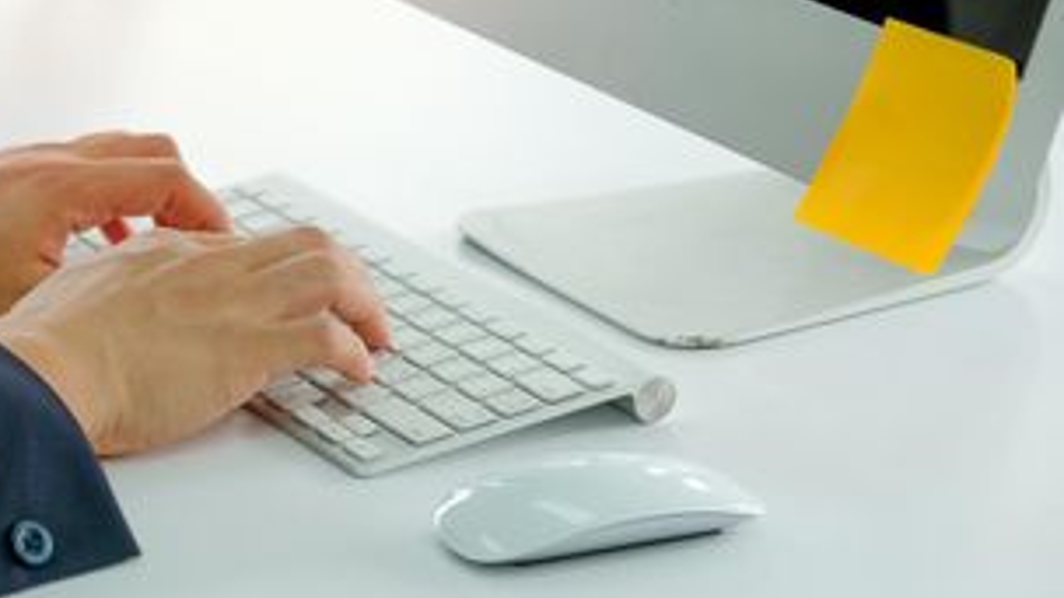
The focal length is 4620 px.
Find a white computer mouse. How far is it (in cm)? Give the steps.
Pixel: (589, 508)
Edges: (435, 522), (750, 494)
Apparent size = sqrt((750 - 435)^2 + (522 - 494)^2) = 316 px
Real size: about 11.1 cm
Depth = focal length * real size / apparent size = 4620 * 11.1 / 316 = 162.3 cm
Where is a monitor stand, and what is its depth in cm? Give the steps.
Pixel: (705, 264)
Edges: (467, 236), (1006, 264)
Apparent size = sqrt((1006 - 467)^2 + (264 - 236)^2) = 540 px
Real size: about 22.0 cm
Depth = focal length * real size / apparent size = 4620 * 22.0 / 540 = 188.2 cm
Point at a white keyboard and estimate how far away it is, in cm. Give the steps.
Pixel: (435, 354)
Edges: (222, 197), (652, 421)
Apparent size = sqrt((652 - 222)^2 + (421 - 197)^2) = 485 px
Real size: about 18.3 cm
Depth = focal length * real size / apparent size = 4620 * 18.3 / 485 = 174.3 cm
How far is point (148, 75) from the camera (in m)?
2.113
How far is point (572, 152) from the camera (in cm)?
203.0
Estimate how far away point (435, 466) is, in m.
1.699
